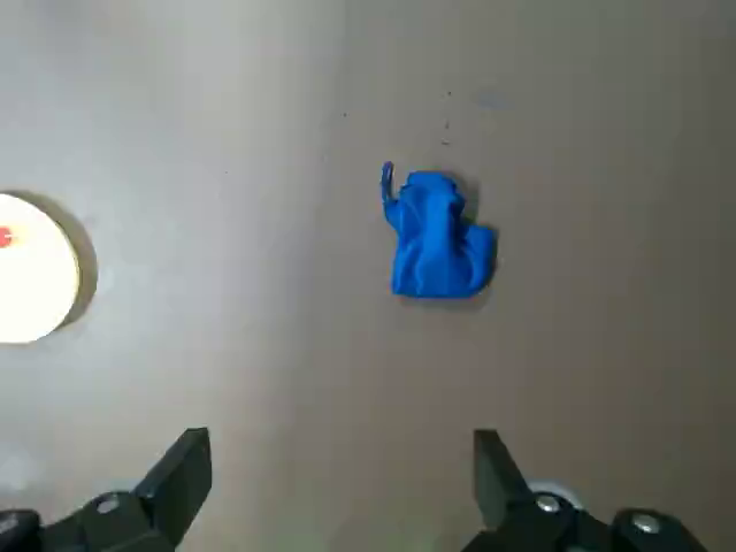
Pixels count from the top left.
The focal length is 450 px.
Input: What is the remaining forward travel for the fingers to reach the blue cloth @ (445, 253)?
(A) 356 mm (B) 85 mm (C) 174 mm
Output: (A) 356 mm
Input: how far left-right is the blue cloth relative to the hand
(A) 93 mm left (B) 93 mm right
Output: (B) 93 mm right
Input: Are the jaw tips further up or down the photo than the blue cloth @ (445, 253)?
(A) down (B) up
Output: (A) down
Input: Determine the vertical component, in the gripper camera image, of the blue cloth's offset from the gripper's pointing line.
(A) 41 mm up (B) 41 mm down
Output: (A) 41 mm up
